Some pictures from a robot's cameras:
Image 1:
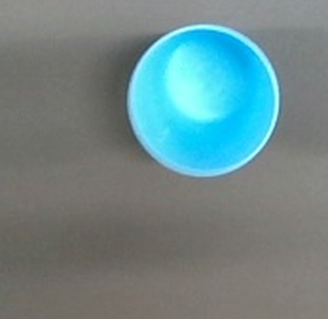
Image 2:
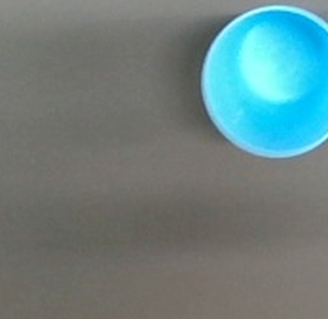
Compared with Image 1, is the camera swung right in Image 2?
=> no
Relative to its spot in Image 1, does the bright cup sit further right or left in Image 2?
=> right
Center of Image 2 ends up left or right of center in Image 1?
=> left
